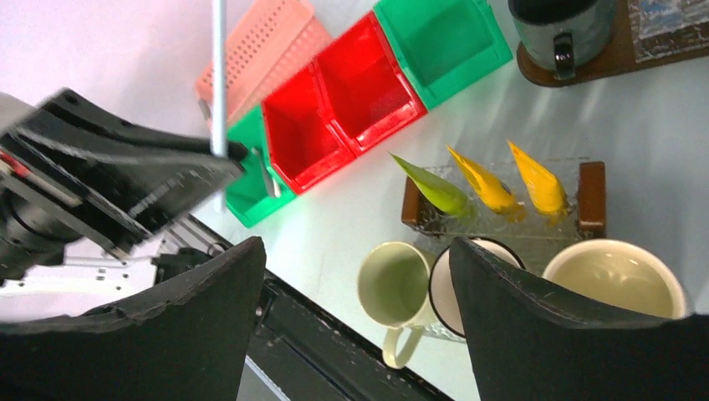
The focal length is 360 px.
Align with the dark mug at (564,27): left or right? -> right
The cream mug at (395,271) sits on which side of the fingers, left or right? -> right
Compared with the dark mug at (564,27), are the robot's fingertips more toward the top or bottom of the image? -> bottom
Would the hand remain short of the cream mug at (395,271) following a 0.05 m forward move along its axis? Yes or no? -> yes
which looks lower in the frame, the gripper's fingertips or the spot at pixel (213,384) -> the spot at pixel (213,384)
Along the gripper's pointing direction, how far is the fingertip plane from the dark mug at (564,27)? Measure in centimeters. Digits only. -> 24.5
